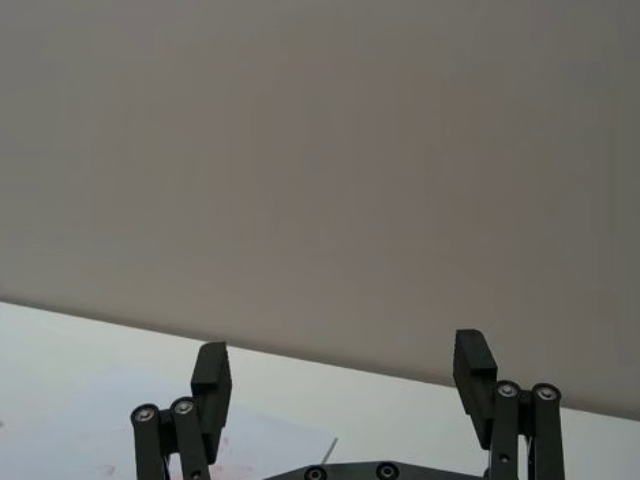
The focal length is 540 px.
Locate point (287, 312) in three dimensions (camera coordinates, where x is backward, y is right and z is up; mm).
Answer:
(-489, -29, -66)

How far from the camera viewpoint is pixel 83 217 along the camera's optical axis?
50.8cm

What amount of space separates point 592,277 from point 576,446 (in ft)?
0.41

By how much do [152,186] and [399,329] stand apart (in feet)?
0.82

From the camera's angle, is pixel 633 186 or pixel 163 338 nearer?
pixel 633 186

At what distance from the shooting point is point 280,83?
1.317 feet

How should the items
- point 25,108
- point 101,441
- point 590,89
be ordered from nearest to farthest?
point 590,89 < point 101,441 < point 25,108

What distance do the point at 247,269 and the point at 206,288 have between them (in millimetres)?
49

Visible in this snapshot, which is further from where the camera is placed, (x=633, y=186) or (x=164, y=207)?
(x=164, y=207)

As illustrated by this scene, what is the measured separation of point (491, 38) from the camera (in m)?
0.35

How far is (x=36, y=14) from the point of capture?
1.425ft

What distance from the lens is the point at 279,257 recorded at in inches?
18.41

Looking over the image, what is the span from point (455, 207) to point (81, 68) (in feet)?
1.07

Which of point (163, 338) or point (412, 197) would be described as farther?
point (163, 338)

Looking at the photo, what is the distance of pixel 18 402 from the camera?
0.43 metres

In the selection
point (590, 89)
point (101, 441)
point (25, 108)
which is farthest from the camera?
point (25, 108)

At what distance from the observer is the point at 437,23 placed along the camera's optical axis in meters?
0.35

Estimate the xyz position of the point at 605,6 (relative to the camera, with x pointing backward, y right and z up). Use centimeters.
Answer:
(-32.3, 17.9, 14.7)

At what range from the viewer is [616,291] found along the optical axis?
0.40 m

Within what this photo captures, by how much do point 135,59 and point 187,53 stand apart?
1.86 inches

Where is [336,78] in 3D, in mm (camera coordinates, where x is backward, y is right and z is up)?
(-388, 12, 119)

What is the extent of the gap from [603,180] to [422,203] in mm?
129

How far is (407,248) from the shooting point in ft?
1.42
